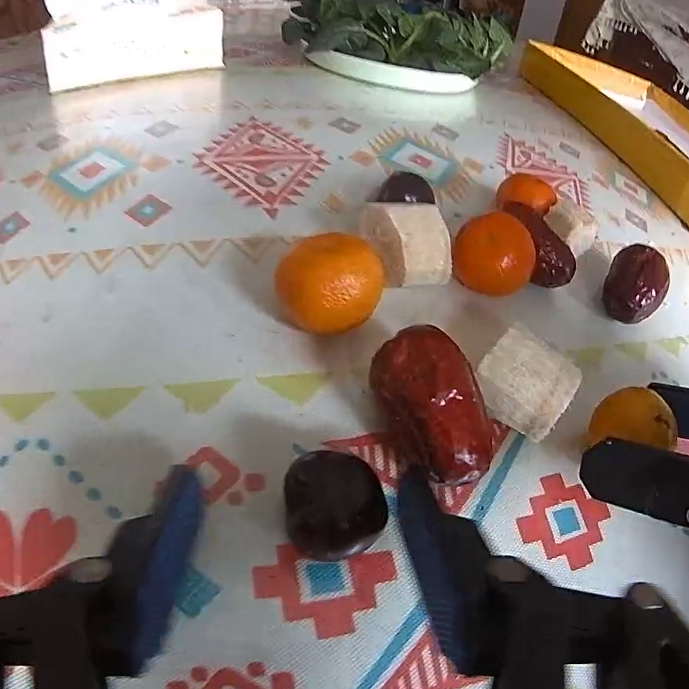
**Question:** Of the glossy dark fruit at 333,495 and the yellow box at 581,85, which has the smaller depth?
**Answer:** The glossy dark fruit

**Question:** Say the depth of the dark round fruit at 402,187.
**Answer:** 20.0 centimetres

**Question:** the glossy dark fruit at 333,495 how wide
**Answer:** 2.5 centimetres

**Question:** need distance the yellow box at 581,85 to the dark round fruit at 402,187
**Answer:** 31.3 centimetres

